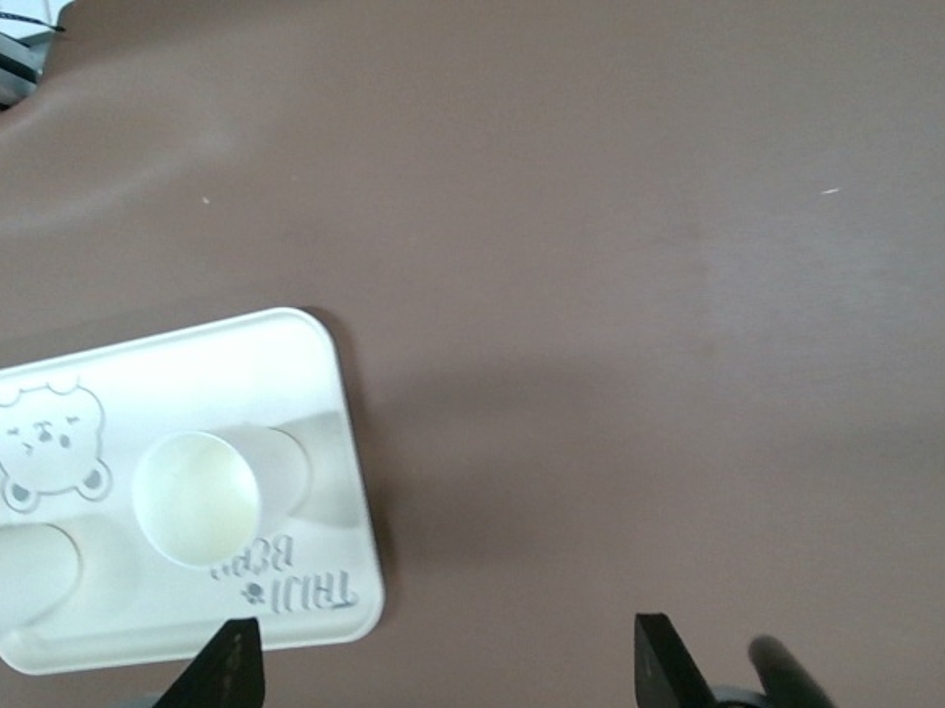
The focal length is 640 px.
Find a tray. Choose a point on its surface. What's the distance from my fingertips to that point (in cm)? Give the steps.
Where the fingertips would meet: pixel (448, 625), depth ≈ 16.4 cm
Tray: pixel (331, 411), depth ≈ 41.0 cm
Ahead = object depth - fingertip depth = 41.0 - 16.4 = 24.6 cm
Right of the fingertips ≈ -9.2 cm
Down from the fingertips ≈ -4.9 cm
Distance = √(ahead² + right² + down²) = √(24.6² + (-9.2)² + (-4.9)²) = 26.7 cm
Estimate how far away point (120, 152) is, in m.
0.43
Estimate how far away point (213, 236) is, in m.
0.42
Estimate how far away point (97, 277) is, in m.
0.44
